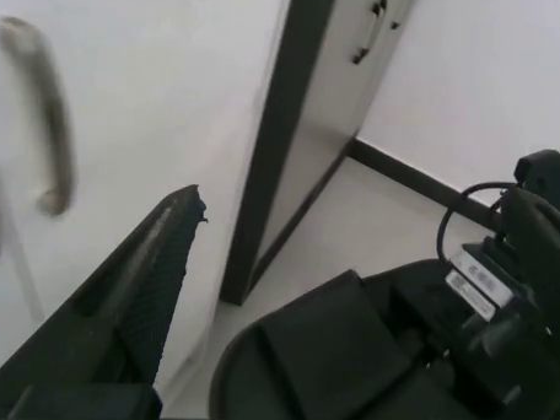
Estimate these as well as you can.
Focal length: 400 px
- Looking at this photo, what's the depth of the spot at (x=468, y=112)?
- 103.5 cm.
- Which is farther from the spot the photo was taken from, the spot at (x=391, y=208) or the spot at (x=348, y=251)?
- The spot at (x=391, y=208).
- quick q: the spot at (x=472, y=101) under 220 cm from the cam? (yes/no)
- Yes.
